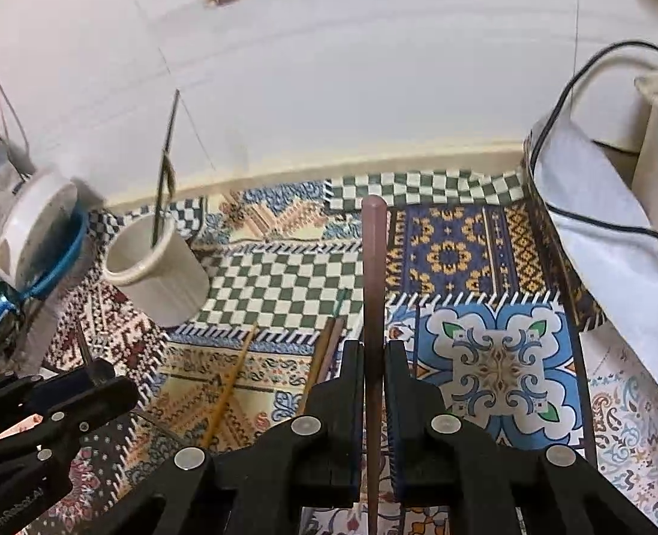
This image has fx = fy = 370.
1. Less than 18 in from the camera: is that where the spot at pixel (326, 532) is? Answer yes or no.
Yes
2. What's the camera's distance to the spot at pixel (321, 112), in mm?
381
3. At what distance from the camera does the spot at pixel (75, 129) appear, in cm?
42.5
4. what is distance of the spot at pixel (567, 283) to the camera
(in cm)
28.5
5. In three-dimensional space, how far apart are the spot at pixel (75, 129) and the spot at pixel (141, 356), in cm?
34.8
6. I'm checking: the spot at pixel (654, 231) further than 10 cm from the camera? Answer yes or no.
Yes
